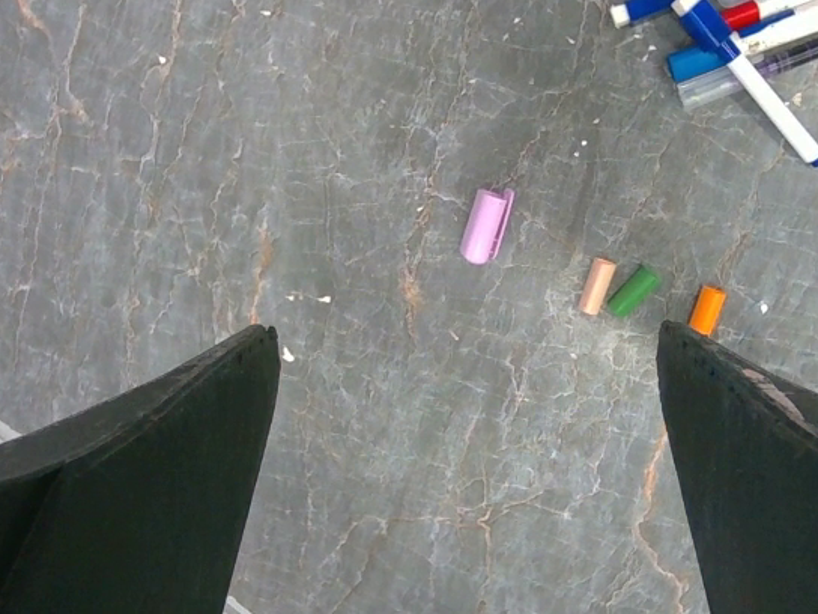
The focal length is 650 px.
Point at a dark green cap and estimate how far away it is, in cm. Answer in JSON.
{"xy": [642, 283], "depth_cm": 35.3}
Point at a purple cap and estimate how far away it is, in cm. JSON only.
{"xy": [492, 206], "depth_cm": 35.6}
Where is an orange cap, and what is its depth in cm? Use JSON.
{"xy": [704, 312], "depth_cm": 35.0}
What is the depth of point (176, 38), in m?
0.408
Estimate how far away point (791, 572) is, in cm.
8.6
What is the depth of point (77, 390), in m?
0.464
